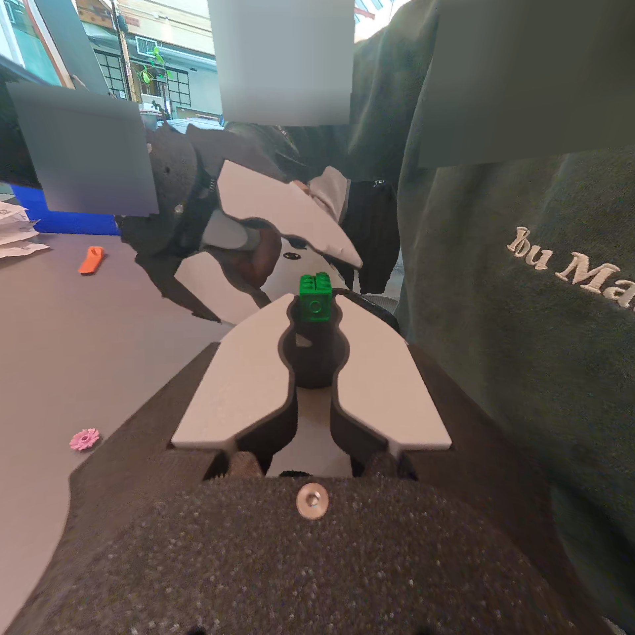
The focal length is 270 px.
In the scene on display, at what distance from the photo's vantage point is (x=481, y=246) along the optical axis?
213 mm

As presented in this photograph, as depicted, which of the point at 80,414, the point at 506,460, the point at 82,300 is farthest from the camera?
the point at 82,300

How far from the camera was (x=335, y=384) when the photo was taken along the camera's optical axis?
0.079 metres

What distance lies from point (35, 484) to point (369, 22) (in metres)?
6.202

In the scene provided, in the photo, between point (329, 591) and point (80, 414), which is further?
point (80, 414)

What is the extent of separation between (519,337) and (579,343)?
0.099 ft

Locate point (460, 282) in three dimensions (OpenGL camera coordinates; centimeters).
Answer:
(12.1, 3.0, -22.6)

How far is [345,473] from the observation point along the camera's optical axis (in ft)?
0.633

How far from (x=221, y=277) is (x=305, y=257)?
376 mm

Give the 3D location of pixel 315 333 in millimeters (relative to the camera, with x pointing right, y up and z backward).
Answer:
(-1, -9, -149)

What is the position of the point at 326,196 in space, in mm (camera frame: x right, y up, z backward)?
(28, 367, -809)

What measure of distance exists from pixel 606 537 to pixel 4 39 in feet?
23.096

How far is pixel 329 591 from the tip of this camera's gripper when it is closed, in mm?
116

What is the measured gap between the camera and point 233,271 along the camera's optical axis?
0.161 meters

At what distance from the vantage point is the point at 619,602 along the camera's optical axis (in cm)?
14.4

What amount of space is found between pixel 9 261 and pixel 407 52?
20.76 inches

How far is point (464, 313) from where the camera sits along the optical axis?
216mm

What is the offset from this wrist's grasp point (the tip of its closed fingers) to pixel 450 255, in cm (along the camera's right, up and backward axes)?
(12.0, 4.6, -9.3)

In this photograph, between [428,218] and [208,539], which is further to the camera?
[428,218]

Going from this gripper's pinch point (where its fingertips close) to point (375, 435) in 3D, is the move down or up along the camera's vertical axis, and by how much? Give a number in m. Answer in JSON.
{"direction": "down", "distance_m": 0.038}

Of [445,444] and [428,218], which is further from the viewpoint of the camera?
[428,218]

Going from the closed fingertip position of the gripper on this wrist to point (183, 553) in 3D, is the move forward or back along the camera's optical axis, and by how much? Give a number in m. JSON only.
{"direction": "back", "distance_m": 0.101}

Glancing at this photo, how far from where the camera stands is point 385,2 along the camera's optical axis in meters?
4.008

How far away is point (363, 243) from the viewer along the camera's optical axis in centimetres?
103.1

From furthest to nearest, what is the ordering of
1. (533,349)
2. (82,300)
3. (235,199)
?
(82,300)
(533,349)
(235,199)

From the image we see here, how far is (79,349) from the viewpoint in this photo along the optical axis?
24.9 cm

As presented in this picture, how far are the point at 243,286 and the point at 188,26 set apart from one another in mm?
6648
